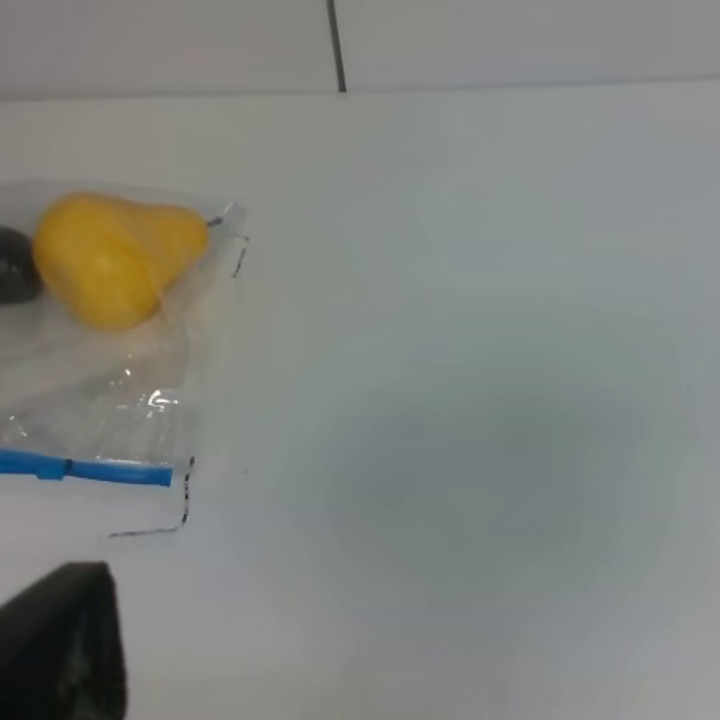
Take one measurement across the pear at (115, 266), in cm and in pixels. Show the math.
Physical span ≈ 7.1 cm
Edges: (106, 327), (127, 199)
Span in pixels = √((127 − 106)² + (327 − 199)²) = 130 px
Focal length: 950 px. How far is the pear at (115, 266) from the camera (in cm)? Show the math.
Depth = focal length × physical span / span in pixels = 950 × 7.1 / 130 = 51.9 cm
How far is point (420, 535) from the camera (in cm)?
44.4
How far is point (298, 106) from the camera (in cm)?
70.7
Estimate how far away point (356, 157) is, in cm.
65.7
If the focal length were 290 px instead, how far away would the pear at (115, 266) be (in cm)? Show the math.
Depth = focal length × physical span / span in pixels = 290 × 7.1 / 130 = 15.8 cm
